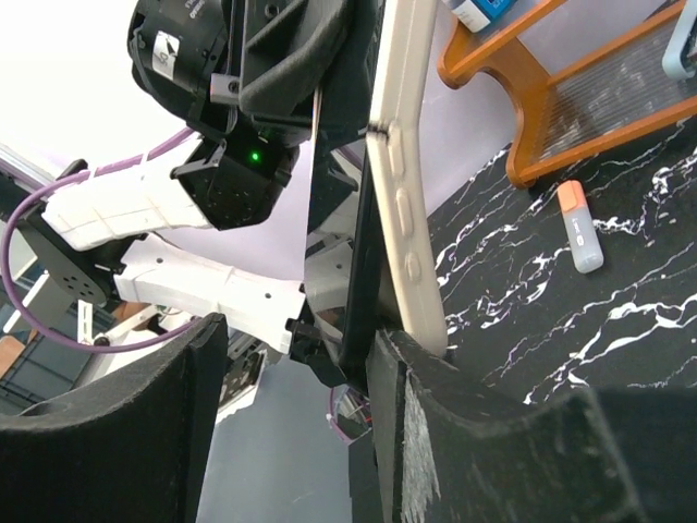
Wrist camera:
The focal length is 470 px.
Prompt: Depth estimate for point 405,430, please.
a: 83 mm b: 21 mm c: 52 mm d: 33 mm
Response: a

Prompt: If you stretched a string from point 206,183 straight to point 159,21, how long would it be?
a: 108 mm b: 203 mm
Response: a

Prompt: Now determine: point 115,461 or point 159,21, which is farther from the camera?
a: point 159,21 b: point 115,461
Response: a

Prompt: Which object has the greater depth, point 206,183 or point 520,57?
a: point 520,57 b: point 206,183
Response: a

